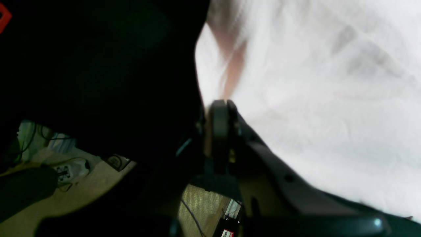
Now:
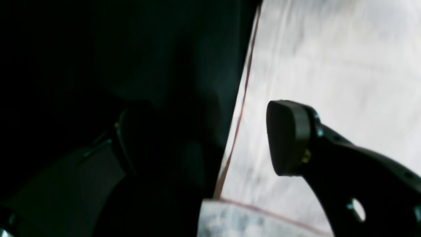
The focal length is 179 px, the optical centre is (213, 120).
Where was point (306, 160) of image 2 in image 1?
on the gripper
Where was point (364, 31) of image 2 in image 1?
out of view
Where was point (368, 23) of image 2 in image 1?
out of view
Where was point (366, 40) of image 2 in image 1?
out of view
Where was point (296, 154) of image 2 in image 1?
on the gripper
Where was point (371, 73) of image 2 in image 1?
out of view
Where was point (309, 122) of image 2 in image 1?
on the gripper
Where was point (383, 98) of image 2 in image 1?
out of view
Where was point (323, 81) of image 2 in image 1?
out of view
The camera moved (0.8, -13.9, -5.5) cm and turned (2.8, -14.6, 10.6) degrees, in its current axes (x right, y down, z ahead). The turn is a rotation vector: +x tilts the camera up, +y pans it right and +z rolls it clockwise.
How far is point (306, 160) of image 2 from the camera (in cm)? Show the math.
Same point in image 1: it moves with the camera, so can't triangulate
Depth by eye ≈ 7.5 cm
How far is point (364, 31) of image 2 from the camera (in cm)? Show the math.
Same point in image 1: out of view, so can't triangulate
Depth by eye ≈ 16.2 cm
